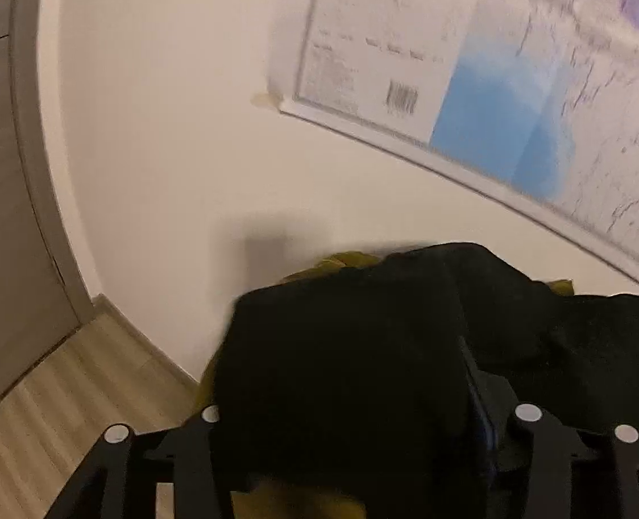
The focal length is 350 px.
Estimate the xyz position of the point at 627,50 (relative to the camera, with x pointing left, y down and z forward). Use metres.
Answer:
(-0.220, -0.159, 0.144)

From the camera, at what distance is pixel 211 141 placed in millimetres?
414

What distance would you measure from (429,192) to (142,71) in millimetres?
466

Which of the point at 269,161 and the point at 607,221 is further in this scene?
the point at 269,161

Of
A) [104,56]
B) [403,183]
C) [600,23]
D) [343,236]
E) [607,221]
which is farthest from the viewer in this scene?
[104,56]

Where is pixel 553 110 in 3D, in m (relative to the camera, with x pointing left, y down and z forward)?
(-0.175, -0.116, 0.204)

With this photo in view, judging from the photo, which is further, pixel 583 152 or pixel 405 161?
pixel 405 161

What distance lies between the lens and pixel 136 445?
68 mm

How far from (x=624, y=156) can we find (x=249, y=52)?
1.230 ft

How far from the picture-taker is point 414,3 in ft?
0.727

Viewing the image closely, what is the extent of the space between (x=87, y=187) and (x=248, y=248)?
0.592 m

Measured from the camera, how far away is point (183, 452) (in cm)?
6.7

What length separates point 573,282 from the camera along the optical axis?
251mm

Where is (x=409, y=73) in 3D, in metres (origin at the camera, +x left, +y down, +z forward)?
(-0.071, -0.157, 0.255)

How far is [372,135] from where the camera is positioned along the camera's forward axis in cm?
30.0

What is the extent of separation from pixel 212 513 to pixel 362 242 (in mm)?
324

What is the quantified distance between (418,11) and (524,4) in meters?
0.087

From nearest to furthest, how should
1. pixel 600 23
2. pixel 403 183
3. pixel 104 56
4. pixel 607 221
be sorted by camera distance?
pixel 600 23
pixel 607 221
pixel 403 183
pixel 104 56

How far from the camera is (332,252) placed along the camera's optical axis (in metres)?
0.387

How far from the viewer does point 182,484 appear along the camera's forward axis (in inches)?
2.20

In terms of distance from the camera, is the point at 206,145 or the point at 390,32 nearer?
the point at 390,32

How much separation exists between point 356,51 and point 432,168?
0.127 m

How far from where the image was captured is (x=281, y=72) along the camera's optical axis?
1.047 feet
